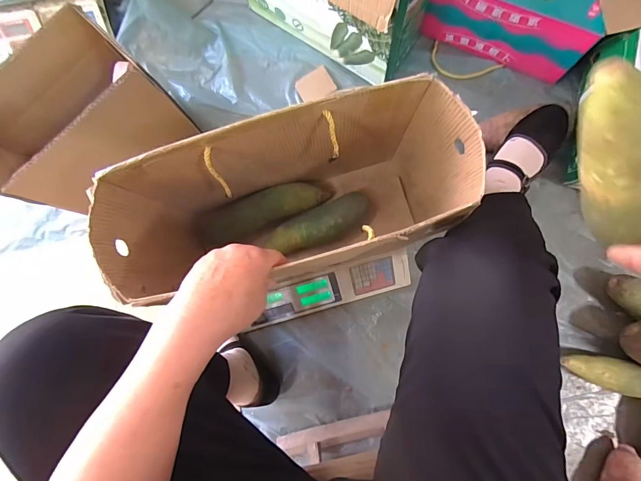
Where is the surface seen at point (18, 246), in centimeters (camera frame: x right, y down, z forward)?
(-62.8, 1.2, 73.5)

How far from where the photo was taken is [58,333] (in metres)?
0.307

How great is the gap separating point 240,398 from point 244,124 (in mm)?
429

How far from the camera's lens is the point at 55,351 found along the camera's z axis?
0.305 metres

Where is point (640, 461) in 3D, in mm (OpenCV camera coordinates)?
(528, 363, 582)

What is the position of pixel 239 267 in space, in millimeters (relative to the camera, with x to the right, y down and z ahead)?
(-68, 23, 300)

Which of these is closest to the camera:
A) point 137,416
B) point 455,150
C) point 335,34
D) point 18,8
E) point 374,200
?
point 137,416

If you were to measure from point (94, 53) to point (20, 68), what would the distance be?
0.111 metres

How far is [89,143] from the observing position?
20.29 inches

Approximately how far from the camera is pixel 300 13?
2.216ft

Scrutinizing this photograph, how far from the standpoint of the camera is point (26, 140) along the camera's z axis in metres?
0.605

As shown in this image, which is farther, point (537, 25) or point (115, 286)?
point (537, 25)

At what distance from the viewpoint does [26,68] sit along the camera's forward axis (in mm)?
533

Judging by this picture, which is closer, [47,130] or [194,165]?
[194,165]

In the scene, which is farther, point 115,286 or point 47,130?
point 47,130

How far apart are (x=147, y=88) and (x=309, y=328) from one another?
48.9 cm

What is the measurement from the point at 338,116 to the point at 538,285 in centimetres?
26.0

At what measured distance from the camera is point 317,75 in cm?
72.6

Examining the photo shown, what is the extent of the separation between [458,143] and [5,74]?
2.093 feet

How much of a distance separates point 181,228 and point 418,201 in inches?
14.30

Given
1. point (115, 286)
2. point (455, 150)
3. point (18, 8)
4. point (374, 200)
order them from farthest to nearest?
point (18, 8), point (374, 200), point (455, 150), point (115, 286)

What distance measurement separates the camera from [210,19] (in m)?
0.783

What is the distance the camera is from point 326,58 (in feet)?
2.438
